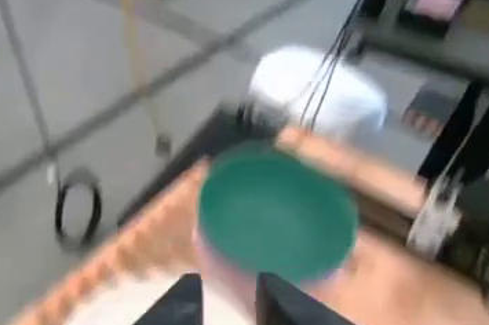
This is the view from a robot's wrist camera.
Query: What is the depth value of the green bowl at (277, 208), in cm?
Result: 45.8 centimetres.
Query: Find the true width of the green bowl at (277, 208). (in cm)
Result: 14.5 centimetres.
